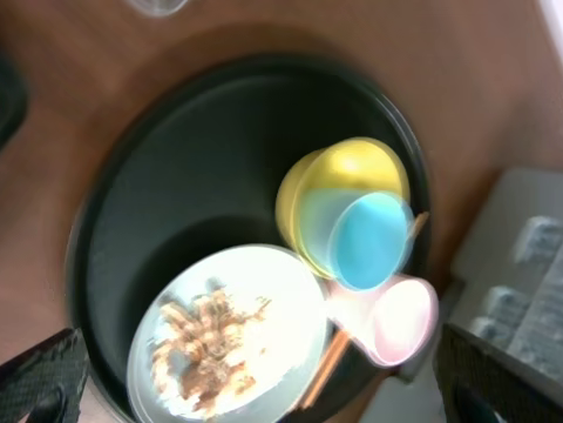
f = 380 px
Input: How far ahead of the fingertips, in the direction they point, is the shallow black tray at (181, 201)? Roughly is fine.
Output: 20 cm
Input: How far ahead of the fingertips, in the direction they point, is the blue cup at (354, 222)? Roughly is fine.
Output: 20 cm
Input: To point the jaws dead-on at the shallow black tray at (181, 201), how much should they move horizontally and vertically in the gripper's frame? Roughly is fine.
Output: left 7 cm / down 5 cm
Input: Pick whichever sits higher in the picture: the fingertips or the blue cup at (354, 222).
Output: the blue cup at (354, 222)
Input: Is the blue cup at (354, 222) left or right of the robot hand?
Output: right
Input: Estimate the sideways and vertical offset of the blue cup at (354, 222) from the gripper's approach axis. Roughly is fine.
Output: right 7 cm / down 7 cm
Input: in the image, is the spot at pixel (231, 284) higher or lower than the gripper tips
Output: higher
